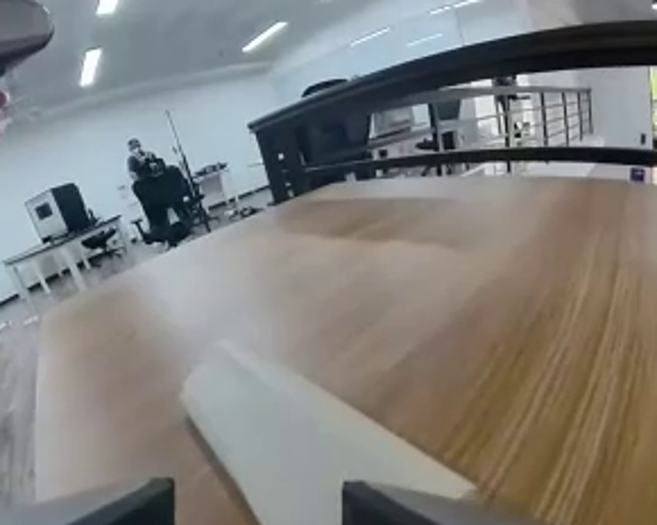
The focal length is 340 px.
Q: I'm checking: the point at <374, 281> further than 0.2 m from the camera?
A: Yes.
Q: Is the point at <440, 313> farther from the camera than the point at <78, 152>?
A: No.
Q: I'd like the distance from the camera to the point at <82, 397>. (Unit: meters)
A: 0.234
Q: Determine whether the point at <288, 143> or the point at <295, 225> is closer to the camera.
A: point at <295, 225>
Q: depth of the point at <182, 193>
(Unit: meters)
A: 3.226
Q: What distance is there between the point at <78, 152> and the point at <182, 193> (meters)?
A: 3.298
